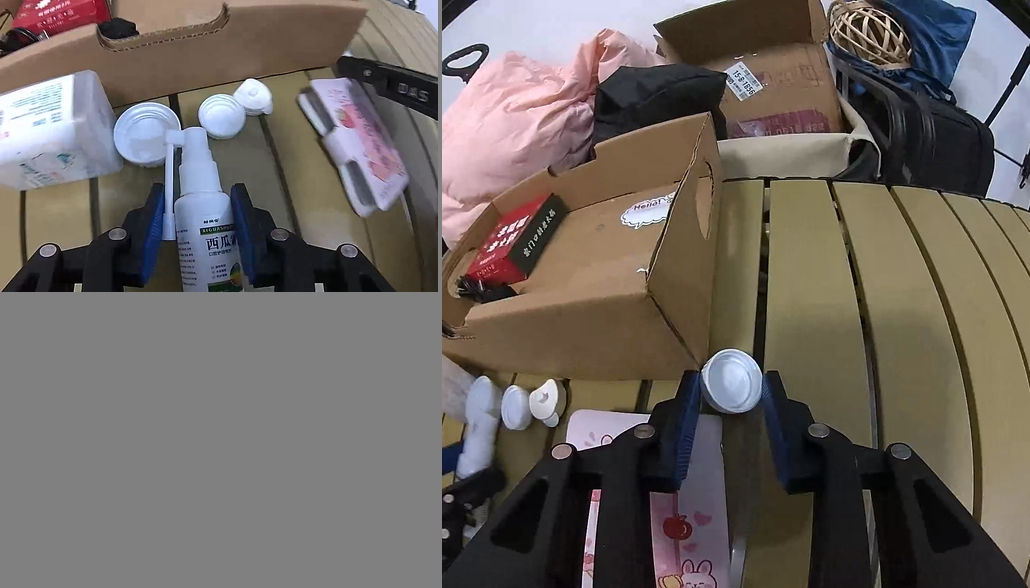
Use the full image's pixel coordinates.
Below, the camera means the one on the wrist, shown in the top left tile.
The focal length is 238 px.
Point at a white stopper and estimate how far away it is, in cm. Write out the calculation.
Position in the image: (253, 97)
Opposite edges: (242, 82), (268, 114)
Size in pixels = √((268 - 242)² + (114 - 82)²) = 41 px
True size ≈ 2.8 cm
Distance from the camera = focal length · true size / size in pixels = 238 · 2.8 / 41 = 16.3 cm
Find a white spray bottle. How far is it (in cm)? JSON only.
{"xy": [209, 242], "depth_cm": 9.3}
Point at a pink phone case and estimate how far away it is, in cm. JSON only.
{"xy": [357, 145], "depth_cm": 13.1}
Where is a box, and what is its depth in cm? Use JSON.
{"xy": [161, 57], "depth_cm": 13.1}
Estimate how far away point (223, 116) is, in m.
0.150
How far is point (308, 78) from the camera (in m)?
0.182
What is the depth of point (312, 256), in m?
0.068
